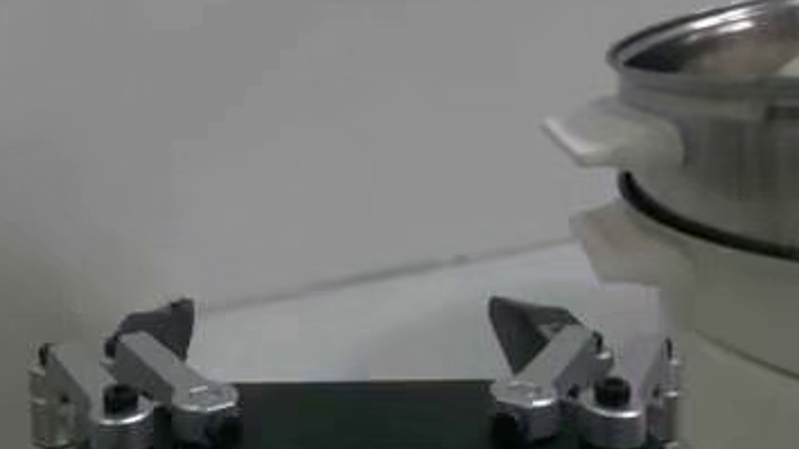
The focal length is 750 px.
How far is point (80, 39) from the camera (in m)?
0.696
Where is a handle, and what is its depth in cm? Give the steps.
Pixel: (617, 134)
Opposite edges: (549, 134), (678, 134)
Apparent span = 678 − 549 = 129 px
Physical span ≈ 6.0 cm
Distance from the camera = focal length × physical span ÷ apparent span = 750 × 6.0 ÷ 129 = 34.9 cm
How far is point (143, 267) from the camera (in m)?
0.742
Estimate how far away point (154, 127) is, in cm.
71.0
